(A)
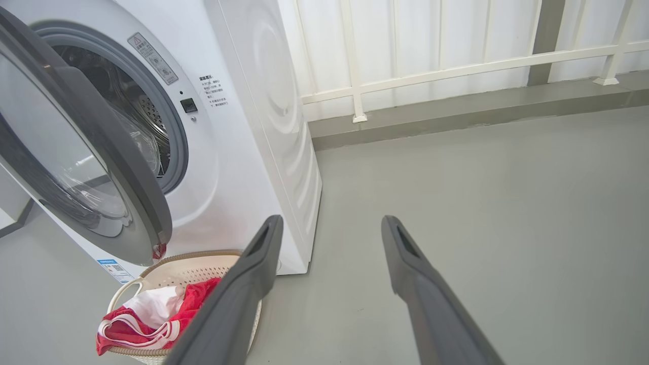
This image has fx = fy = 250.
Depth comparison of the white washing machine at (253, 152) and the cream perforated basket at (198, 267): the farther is the cream perforated basket.
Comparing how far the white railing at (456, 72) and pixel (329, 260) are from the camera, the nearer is pixel (329, 260).
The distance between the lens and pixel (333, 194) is 96.0 cm.
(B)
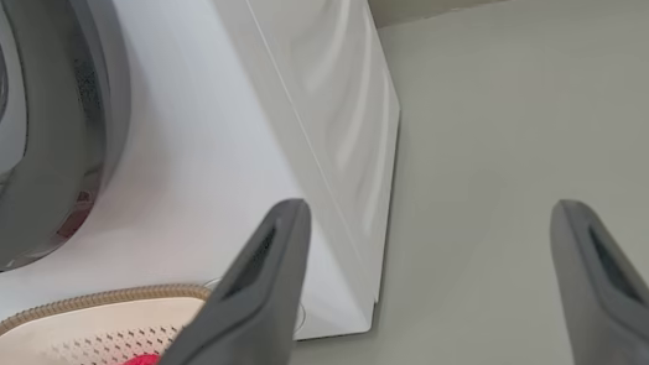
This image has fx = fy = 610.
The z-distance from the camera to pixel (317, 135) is 59.8 cm.
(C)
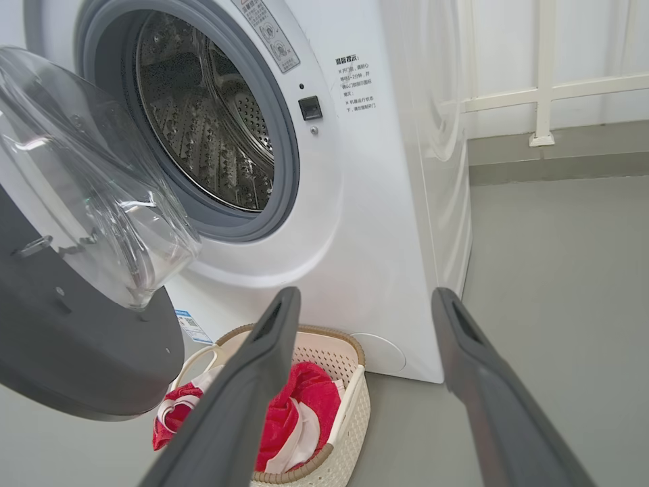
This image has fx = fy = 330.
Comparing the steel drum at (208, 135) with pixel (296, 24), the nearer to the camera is pixel (296, 24).
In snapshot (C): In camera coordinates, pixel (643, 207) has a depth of 74.6 cm.
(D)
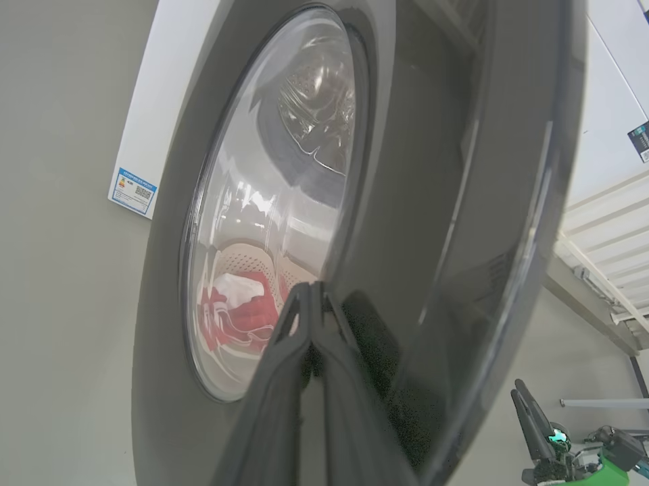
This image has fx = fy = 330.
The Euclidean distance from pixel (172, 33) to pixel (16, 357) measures 54.3 cm.
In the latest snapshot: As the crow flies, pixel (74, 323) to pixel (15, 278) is 12.1 cm.
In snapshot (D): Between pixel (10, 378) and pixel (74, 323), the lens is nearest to pixel (10, 378).
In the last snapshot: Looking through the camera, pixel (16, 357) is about 48.7 cm away.
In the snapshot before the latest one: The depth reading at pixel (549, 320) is 58.9 cm.
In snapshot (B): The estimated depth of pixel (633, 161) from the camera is 72.3 cm.
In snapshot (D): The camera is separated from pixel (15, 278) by 52.3 cm.
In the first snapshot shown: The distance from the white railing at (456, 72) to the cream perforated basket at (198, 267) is 134.7 cm.
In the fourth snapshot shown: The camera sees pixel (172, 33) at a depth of 36.7 cm.
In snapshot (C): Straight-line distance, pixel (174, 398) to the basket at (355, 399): 26.9 cm.
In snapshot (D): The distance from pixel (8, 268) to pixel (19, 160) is 22.1 cm.
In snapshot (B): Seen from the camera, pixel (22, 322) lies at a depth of 70.0 cm.
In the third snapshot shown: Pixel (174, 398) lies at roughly 50.3 cm from the camera.
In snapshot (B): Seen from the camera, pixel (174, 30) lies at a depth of 45.1 cm.
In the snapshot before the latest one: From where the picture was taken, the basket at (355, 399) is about 45.1 cm away.
